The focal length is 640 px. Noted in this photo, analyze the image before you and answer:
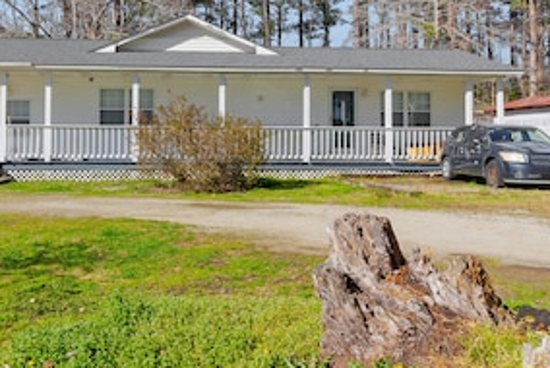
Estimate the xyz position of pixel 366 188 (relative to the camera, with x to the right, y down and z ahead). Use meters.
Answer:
(2.08, 0.07, 15.46)

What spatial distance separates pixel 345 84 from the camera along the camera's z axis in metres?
20.9

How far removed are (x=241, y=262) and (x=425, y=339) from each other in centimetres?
360

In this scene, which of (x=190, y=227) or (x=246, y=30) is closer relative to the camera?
(x=190, y=227)

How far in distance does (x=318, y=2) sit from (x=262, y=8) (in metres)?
3.80

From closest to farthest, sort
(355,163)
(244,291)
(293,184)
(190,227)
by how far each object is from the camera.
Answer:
1. (244,291)
2. (190,227)
3. (293,184)
4. (355,163)

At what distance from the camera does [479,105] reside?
32.5 metres

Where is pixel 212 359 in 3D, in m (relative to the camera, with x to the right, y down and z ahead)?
(-0.39, 1.03, 3.87)

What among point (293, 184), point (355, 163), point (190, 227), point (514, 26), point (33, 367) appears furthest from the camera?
point (514, 26)

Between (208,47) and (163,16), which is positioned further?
(163,16)

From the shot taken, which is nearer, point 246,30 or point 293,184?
point 293,184

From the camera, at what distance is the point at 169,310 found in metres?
4.82

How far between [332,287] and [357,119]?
17.8 m

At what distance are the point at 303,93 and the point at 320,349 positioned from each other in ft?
55.7

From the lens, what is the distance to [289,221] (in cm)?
1009

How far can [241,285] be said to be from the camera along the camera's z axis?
603 cm

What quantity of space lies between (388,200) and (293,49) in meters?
10.5

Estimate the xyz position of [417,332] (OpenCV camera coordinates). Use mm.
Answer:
(717, 758, 3548)

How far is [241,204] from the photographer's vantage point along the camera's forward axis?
496 inches

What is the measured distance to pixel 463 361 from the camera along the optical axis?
3.34 metres

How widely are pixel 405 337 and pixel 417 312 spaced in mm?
168

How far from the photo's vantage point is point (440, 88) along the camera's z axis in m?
21.7

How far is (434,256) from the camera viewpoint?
7512mm
